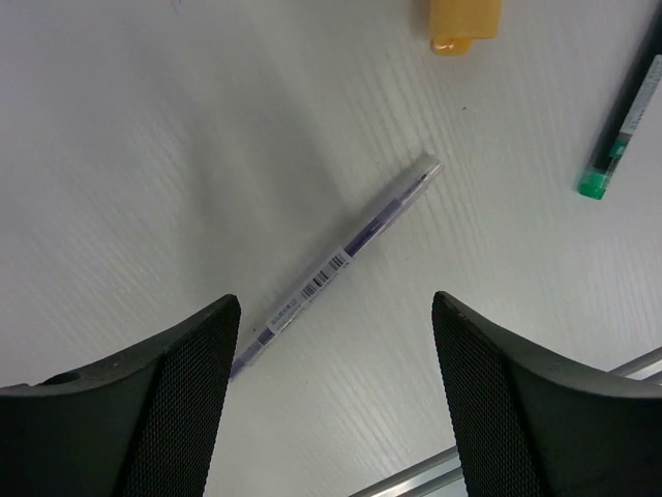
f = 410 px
Of the surface at 622,311 and the surface at 62,230, the one sitting further away is the surface at 622,311.
Measured from the camera, the surface at 65,238 is 158 mm away.
The surface at 246,214 sits deeper in the scene than the surface at 192,36, by 26 mm.
Looking through the camera, the surface at 343,209 is about 170 mm away.
From the look of it, the surface at 16,316 is 167 mm from the camera.
The surface at 65,238 lies at a distance from the surface at 16,316 of about 43 mm.
